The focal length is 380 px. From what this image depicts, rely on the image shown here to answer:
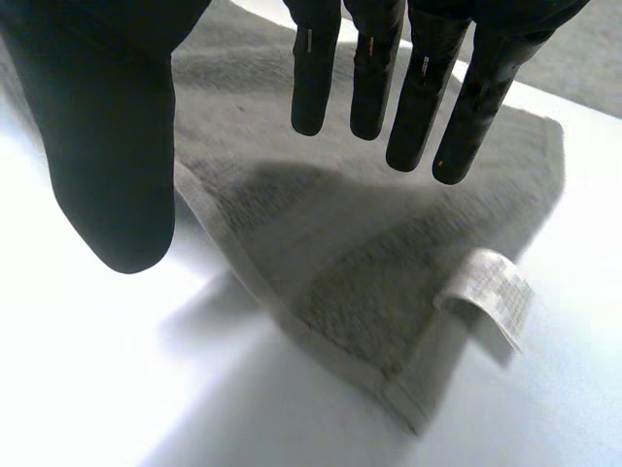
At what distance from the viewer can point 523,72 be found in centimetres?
56.1

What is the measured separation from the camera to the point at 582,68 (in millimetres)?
522

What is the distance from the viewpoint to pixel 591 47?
0.507 metres

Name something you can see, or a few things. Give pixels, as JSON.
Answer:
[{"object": "label", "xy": [497, 297]}]

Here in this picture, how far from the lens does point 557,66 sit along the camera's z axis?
1.761ft
